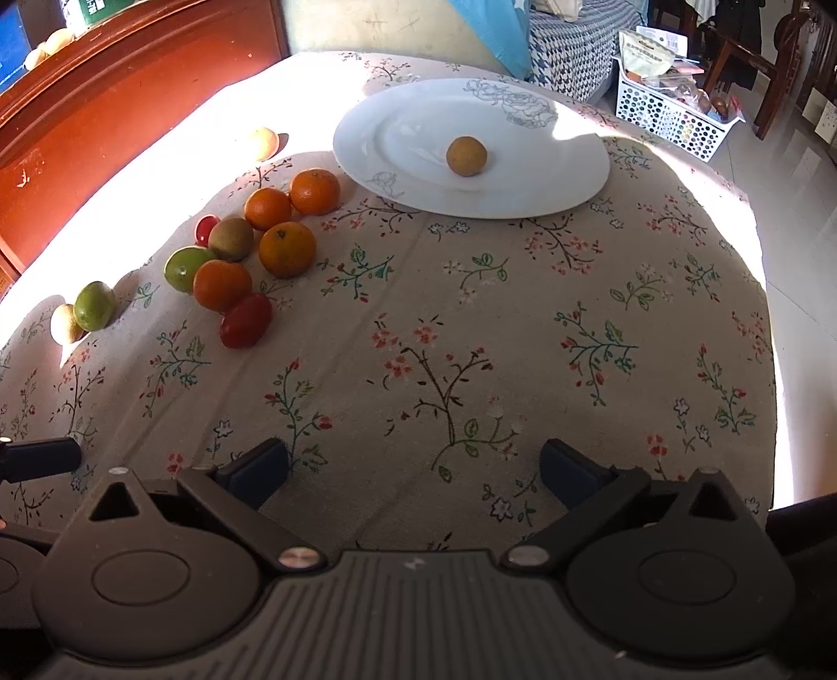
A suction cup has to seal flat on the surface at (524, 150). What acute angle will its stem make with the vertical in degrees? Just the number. 4
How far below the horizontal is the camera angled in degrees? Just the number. 58
